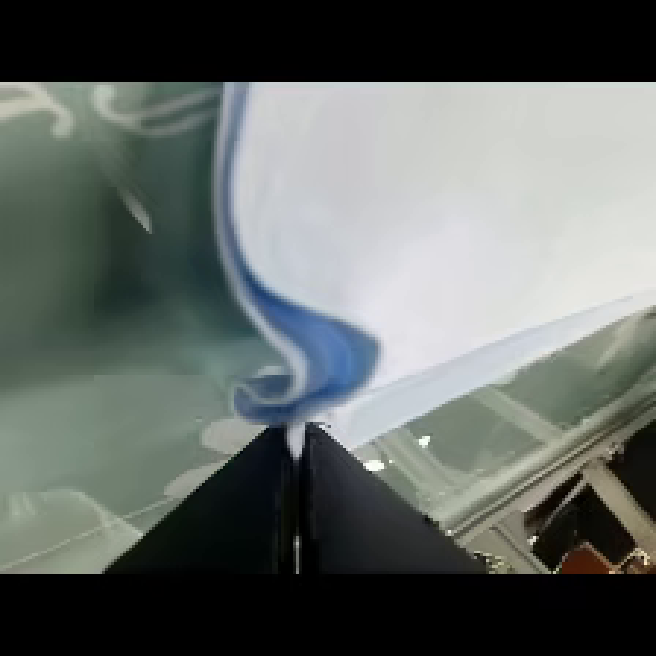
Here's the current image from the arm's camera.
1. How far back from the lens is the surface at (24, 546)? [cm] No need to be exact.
17 cm
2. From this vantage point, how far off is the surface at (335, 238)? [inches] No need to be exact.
7 in
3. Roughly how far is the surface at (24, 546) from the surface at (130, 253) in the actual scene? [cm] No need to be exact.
8 cm
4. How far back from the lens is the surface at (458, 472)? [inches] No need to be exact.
16 in
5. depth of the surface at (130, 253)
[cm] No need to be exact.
13 cm
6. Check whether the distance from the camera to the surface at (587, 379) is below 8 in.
no
